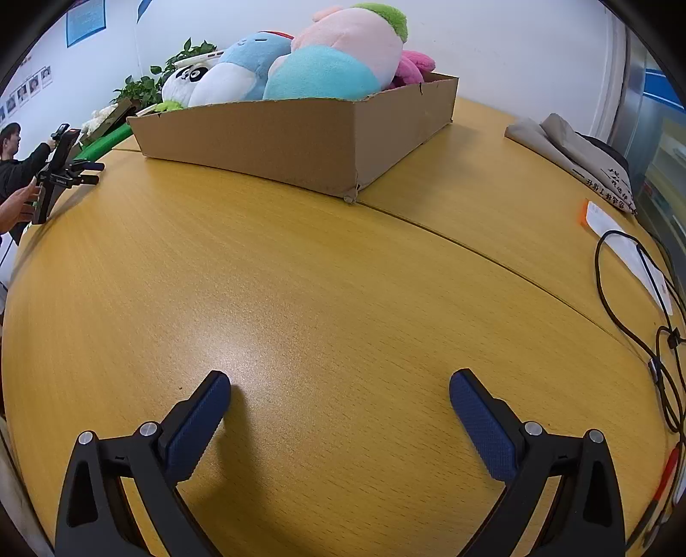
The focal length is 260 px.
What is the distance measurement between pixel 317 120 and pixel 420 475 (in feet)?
0.690

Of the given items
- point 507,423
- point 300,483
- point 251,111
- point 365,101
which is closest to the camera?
point 507,423

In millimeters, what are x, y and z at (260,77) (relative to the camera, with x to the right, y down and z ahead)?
(-95, -259, 222)

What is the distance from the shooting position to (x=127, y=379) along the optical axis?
0.111m

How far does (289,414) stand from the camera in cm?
10.8

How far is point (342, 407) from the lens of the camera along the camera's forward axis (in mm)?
110

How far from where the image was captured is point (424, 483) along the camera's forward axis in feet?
0.286

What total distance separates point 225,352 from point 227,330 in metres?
0.013

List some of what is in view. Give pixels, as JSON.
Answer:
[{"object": "white card", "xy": [626, 253]}, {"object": "green tuft", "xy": [390, 17]}, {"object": "blue plush", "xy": [253, 51]}]

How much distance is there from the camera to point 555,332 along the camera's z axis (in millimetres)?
126

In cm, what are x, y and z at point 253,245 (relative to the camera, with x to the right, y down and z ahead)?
(-6.0, -3.4, 17.1)

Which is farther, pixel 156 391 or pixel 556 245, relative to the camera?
pixel 556 245

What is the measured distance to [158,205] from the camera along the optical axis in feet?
0.706

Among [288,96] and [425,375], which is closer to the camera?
[425,375]

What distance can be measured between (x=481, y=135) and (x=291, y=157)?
36.0cm

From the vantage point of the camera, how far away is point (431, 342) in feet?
0.419

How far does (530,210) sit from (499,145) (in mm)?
211

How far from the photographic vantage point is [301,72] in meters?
0.171
